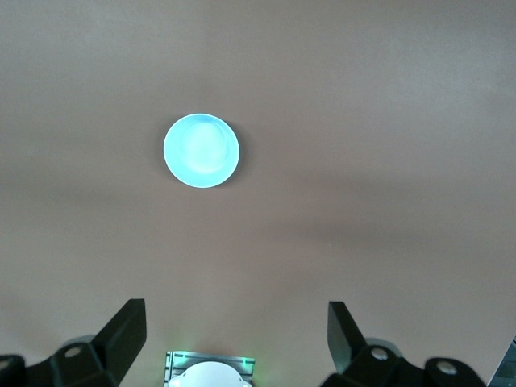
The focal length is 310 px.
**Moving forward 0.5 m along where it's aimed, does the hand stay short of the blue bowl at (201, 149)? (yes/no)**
no

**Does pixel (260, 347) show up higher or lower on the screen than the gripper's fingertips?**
lower

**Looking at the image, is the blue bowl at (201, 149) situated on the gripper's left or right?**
left

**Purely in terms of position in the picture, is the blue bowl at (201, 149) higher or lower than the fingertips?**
higher

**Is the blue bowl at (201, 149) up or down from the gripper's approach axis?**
up

